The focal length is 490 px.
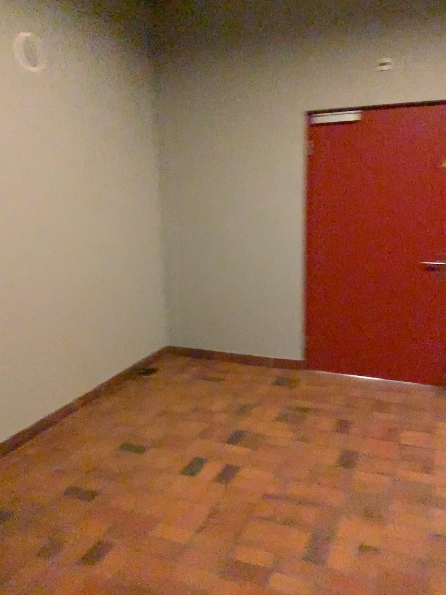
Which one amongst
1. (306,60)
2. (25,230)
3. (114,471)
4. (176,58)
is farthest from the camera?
(176,58)

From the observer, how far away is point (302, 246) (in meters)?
4.20

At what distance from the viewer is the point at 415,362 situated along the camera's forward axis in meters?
4.07

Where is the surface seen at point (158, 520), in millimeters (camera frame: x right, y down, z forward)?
(-313, 1122, 2418)

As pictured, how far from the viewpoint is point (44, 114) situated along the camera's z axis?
10.6 ft

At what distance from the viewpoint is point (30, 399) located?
3262mm

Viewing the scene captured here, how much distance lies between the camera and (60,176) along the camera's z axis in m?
3.35

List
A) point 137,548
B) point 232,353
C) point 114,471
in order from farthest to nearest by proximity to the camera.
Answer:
point 232,353
point 114,471
point 137,548

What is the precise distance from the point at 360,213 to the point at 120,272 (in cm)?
200

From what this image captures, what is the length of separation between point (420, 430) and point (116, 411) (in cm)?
212

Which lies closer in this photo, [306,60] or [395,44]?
[395,44]

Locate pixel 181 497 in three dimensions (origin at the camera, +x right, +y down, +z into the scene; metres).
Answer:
(-0.21, 1.08, 2.60)

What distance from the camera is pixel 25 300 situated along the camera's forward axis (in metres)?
3.15

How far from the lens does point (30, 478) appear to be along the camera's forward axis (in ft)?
9.15

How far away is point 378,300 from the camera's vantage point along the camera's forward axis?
407cm

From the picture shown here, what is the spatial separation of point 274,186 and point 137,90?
141 cm

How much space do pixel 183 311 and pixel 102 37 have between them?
7.85ft

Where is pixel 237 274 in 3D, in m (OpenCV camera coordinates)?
(0.13, -0.15, 4.48)

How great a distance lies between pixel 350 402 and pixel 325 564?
172 cm

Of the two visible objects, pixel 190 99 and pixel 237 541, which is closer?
pixel 237 541

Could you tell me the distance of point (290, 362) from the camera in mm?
4469

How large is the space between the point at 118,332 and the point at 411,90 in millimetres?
2949

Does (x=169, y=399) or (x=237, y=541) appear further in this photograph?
(x=169, y=399)
